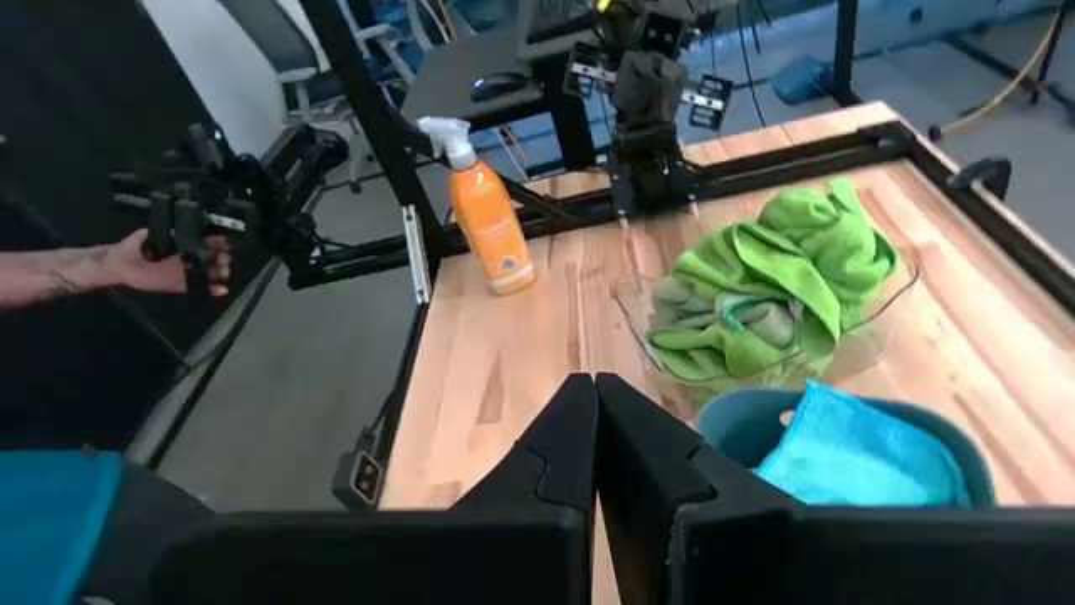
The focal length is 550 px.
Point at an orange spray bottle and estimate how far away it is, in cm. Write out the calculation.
Pixel: (482, 209)
Edge pixels: (437, 118), (522, 286)
Size in pixels = √((522 - 437)² + (286 - 118)²) = 188 px
Real size ≈ 25.4 cm
Distance = focal length × real size / size in pixels = 550 × 25.4 / 188 = 74.3 cm
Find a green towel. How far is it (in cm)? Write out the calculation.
Pixel: (800, 263)
Edge pixels: (660, 359), (878, 235)
Size in pixels = √((878 - 660)² + (359 - 235)²) = 251 px
Real size ≈ 23.5 cm
Distance = focal length × real size / size in pixels = 550 × 23.5 / 251 = 51.5 cm
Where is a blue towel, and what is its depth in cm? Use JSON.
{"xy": [852, 459], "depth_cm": 37.8}
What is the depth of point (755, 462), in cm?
45.5
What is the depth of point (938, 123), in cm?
228.8
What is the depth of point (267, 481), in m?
1.780
